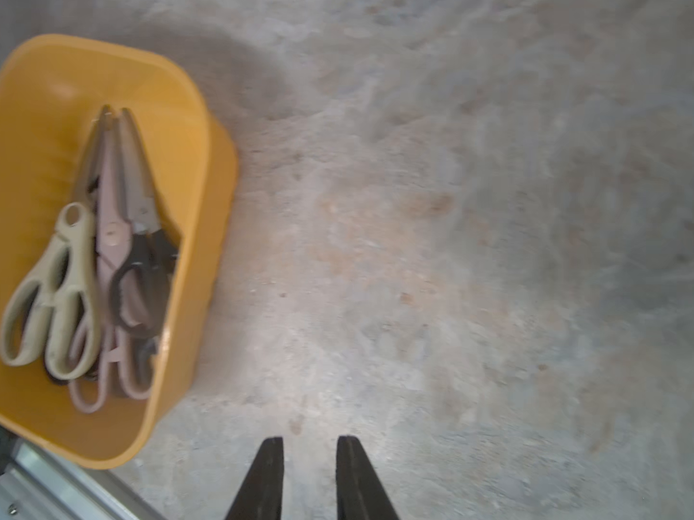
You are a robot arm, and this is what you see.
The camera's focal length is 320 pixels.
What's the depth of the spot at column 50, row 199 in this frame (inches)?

9.1 inches

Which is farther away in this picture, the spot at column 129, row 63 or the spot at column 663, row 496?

the spot at column 663, row 496

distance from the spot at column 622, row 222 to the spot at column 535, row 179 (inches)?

2.1 inches

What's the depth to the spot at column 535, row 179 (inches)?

8.5 inches

